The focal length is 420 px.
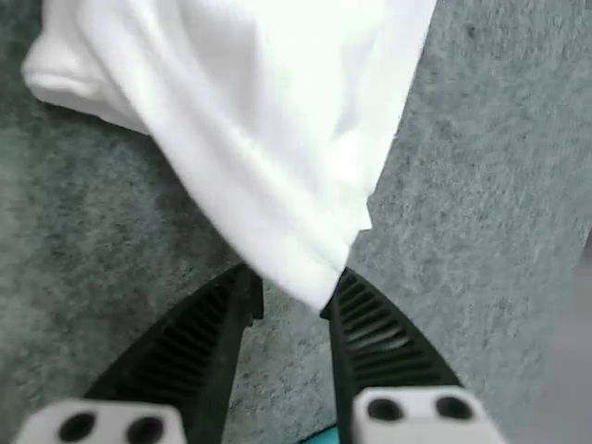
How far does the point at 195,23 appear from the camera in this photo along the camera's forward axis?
0.292 feet

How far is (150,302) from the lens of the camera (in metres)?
0.15

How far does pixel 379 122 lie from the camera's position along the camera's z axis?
13.1 cm

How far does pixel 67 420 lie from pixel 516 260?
0.32 meters

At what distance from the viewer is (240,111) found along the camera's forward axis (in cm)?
9.6

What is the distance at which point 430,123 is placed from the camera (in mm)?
207

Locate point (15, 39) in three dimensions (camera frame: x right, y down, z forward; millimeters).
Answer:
(-68, -44, 103)

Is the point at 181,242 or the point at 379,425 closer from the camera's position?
the point at 379,425

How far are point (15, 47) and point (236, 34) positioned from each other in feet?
0.19

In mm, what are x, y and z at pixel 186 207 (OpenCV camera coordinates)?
(-36, -3, 144)

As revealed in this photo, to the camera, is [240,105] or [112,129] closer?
[240,105]

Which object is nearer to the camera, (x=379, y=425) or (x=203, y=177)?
(x=379, y=425)

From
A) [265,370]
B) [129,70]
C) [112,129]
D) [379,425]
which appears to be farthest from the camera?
[265,370]

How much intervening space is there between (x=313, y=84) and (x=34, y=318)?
4.15 inches

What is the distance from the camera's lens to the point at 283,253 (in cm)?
10.9

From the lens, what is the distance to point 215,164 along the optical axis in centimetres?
10.0

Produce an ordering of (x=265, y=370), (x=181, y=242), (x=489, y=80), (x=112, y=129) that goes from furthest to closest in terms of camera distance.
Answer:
(x=489, y=80) → (x=265, y=370) → (x=181, y=242) → (x=112, y=129)

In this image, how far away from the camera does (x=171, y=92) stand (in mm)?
95

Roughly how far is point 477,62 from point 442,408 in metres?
0.19

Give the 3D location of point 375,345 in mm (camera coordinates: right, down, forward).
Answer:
(19, 29, 95)

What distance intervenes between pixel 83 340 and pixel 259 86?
0.332 ft

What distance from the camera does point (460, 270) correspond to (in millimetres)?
271

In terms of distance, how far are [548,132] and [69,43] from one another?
0.30 meters
